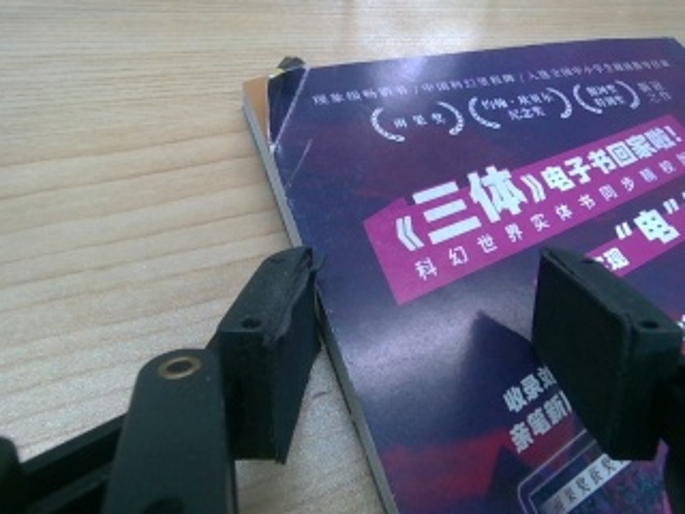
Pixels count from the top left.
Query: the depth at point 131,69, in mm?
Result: 153mm
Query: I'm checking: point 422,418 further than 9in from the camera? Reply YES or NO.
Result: NO
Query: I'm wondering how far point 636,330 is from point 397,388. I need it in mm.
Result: 49mm
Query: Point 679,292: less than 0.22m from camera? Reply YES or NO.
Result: YES
